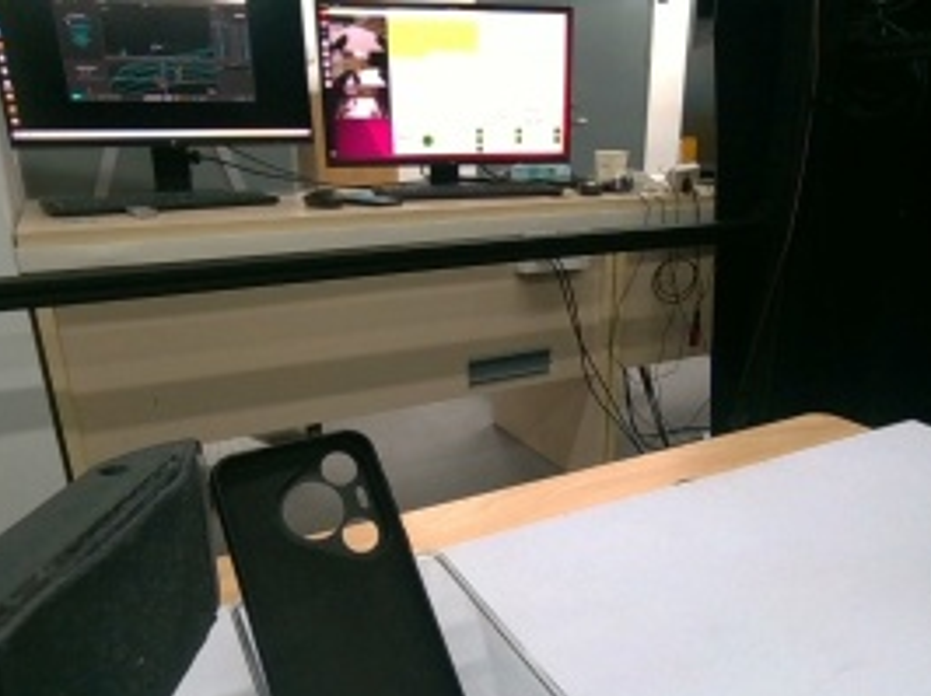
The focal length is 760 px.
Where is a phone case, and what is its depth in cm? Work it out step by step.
Location: (351, 631)
Endpoints: (255, 652), (423, 593)
Span in the image = √((423 − 255)² + (652 − 593)²) = 178 px
Real span ≈ 7.8 cm
Distance = focal length × real span / span in the image = 760 × 7.8 / 178 = 33.3 cm
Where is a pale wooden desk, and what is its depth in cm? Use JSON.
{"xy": [330, 334], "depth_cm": 150.2}
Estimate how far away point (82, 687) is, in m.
0.065
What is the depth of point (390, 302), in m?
1.539
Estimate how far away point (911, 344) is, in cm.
145.3
